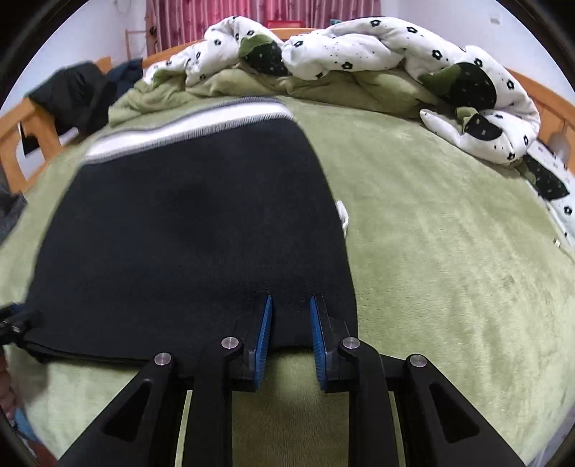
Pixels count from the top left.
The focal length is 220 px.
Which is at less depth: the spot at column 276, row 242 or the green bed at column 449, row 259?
That's the spot at column 276, row 242.
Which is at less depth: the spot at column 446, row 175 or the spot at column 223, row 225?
That's the spot at column 223, row 225.
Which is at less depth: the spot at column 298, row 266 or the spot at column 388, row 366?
That's the spot at column 388, row 366.
